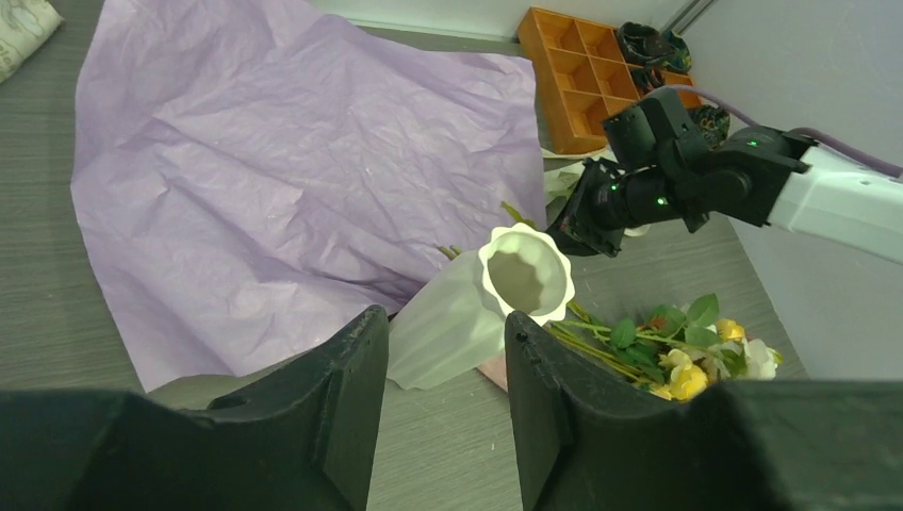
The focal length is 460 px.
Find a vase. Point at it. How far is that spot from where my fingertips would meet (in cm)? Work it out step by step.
Where the fingertips would meet: at (443, 313), depth ~ 14.9 cm
Vase: at (506, 277), depth ~ 33.3 cm
Forward = object depth - fingertip depth = 33.3 - 14.9 = 18.4 cm
Right of the fingertips ~ 4.2 cm
Down from the fingertips ~ -0.4 cm
Distance = sqrt(forward**2 + right**2 + down**2) = sqrt(18.4**2 + 4.2**2 + (-0.4)**2) = 18.9 cm
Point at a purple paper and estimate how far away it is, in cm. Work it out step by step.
Position in the image: (302, 149)
Edge pixels: (72, 194), (541, 194)
Apparent size = 541 - 72 = 469 px
Physical size ~ 52.2 cm
Distance = focal length * physical size / apparent size = 460 * 52.2 / 469 = 51.2 cm
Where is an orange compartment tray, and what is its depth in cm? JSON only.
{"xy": [585, 84], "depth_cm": 77.3}
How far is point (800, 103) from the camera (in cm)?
72.3
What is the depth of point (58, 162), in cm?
43.0
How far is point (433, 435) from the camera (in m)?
0.468
